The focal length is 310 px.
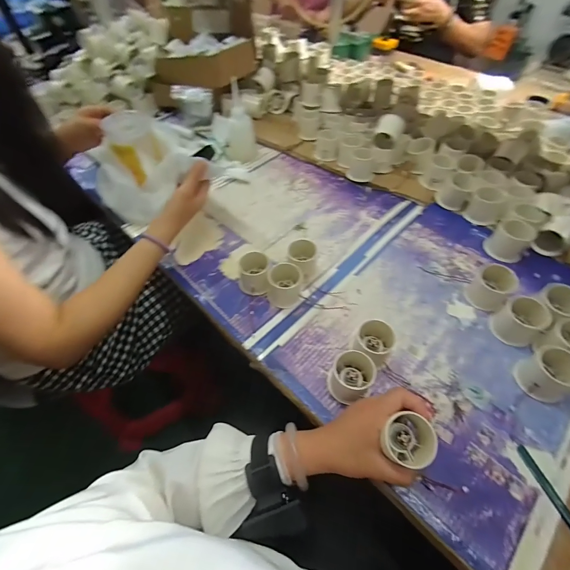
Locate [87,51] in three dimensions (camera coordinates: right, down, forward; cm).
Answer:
(-57.6, -68.0, 90.2)

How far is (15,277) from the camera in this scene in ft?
1.366

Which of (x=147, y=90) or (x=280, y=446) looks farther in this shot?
(x=147, y=90)

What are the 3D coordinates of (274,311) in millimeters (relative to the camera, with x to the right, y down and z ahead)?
(-17, 43, 496)

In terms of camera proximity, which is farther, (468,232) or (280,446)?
(468,232)

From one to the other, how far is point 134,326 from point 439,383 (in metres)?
0.556

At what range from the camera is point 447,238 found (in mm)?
569

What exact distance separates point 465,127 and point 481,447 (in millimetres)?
642

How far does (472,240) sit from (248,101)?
64.3cm

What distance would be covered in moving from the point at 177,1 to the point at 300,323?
1041 millimetres

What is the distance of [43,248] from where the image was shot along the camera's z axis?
1.676 ft

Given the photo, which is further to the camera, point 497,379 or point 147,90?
point 147,90

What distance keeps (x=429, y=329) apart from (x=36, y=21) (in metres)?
1.670

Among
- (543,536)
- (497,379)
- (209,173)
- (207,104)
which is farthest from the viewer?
(207,104)

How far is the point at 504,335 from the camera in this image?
1.478 feet

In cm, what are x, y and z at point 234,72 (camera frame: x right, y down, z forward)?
(-14.2, -59.9, 87.4)

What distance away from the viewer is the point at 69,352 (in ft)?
1.585

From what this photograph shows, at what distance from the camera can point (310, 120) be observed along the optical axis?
0.777m

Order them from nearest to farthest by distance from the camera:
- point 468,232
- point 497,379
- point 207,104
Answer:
point 497,379 < point 468,232 < point 207,104

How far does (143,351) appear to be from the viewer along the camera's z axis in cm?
65.1

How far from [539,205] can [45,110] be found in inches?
43.14

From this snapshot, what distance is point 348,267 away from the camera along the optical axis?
541mm

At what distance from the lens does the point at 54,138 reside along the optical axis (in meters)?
0.570
